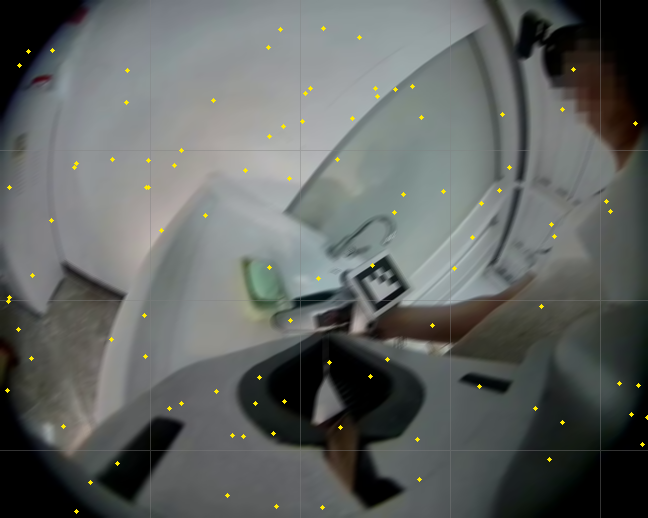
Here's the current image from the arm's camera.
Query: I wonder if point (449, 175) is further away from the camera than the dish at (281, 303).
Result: yes
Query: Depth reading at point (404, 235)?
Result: 40.7 inches
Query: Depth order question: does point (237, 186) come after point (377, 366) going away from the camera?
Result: yes
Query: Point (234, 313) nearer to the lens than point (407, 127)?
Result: yes
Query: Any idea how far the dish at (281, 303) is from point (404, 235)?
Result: 41.7 inches
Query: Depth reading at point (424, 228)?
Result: 42.4 inches
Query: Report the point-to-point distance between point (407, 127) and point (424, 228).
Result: 30.2 inches
